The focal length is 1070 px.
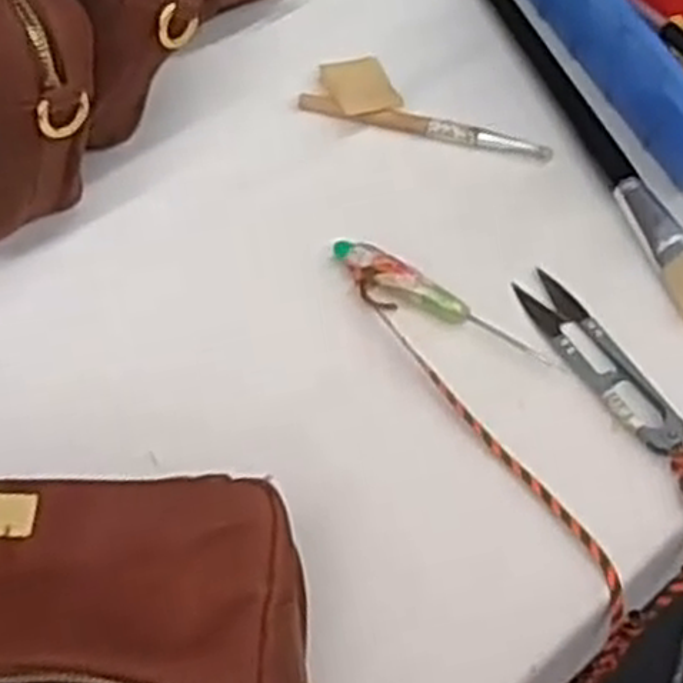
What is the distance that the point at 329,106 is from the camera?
542 mm

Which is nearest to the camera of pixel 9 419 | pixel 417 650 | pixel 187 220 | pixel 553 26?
pixel 417 650

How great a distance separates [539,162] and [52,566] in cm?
29.9

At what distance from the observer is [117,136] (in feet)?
1.697

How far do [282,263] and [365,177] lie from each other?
0.210ft

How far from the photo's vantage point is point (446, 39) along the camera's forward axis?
575 millimetres

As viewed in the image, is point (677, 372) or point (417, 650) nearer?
point (417, 650)

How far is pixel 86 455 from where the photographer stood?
1.468 feet

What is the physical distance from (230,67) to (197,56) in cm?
2.5

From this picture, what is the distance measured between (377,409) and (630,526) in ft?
0.371

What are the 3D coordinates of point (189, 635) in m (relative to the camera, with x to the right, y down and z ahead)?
(-0.046, 0.089, 0.339)

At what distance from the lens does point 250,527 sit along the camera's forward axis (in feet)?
1.212

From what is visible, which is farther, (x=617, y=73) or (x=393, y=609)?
(x=617, y=73)

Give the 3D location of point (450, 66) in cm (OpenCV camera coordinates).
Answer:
(5.9, -14.8, 56.4)

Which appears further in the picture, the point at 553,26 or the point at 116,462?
the point at 553,26

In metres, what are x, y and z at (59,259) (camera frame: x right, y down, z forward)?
(-0.128, -0.038, 0.499)

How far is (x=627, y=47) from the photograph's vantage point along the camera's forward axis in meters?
0.509

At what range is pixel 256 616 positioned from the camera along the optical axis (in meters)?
0.350

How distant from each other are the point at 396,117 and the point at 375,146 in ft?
0.060

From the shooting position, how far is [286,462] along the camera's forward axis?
44.4 cm

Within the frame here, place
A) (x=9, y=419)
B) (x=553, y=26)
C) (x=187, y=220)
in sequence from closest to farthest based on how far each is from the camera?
(x=9, y=419)
(x=187, y=220)
(x=553, y=26)

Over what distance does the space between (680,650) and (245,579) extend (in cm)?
94.2

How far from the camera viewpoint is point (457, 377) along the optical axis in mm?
458
